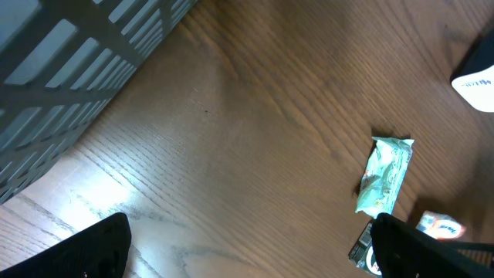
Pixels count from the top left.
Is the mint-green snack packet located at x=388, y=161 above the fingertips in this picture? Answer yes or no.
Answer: Yes.
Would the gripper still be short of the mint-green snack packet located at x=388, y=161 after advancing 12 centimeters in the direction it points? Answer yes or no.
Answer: Yes.
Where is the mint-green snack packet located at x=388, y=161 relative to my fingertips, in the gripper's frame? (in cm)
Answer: Shift 18.8 centimeters to the right, 10.1 centimeters down and 21.7 centimeters forward.
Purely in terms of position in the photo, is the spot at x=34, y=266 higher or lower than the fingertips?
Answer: In the photo, the spot at x=34, y=266 appears lower than the fingertips.
